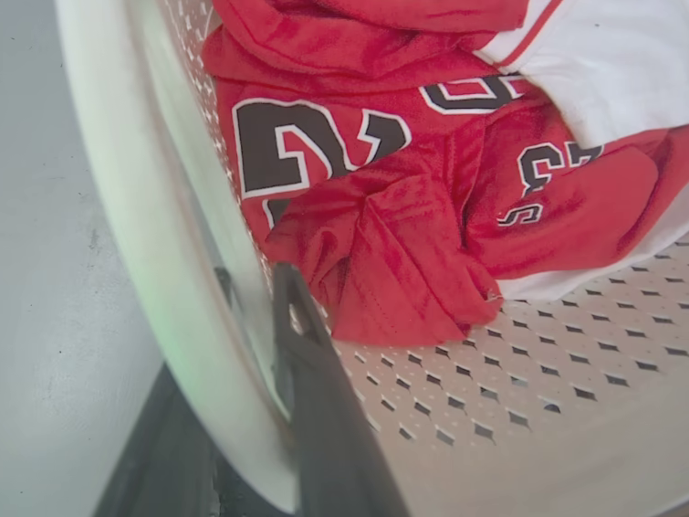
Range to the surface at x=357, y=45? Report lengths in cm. 21.3 centimeters
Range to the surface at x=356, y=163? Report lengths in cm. 22.3 centimeters
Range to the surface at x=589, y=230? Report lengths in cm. 23.4 centimeters
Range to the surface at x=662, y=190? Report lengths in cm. 24.4 centimeters
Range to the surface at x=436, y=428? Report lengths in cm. 17.3 centimeters
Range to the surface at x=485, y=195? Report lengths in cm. 23.2 centimeters
